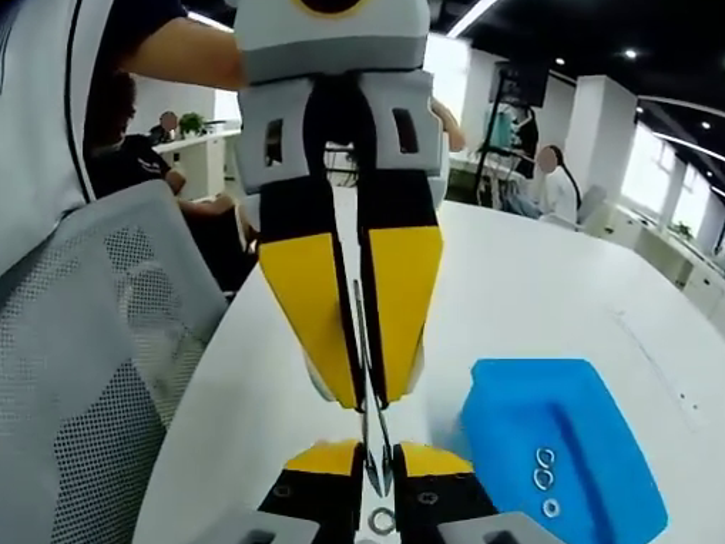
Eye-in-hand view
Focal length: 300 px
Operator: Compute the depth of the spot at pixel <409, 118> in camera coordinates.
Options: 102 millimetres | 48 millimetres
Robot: 102 millimetres
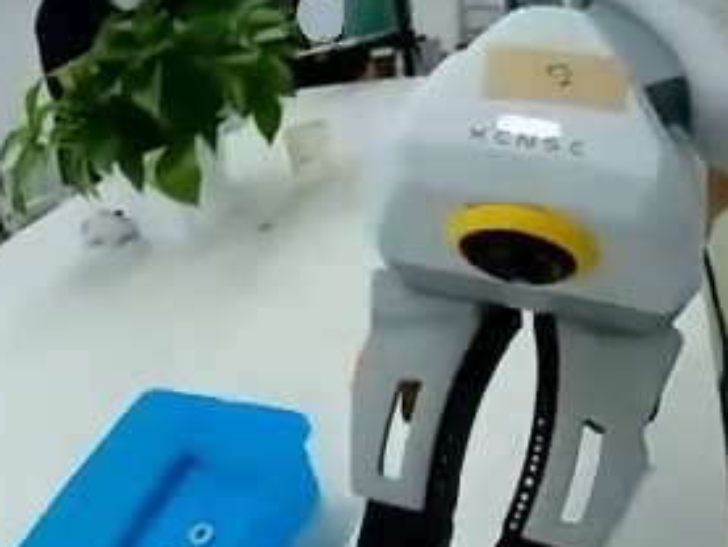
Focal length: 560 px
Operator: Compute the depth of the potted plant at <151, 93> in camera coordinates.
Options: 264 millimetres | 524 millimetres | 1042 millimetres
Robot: 524 millimetres
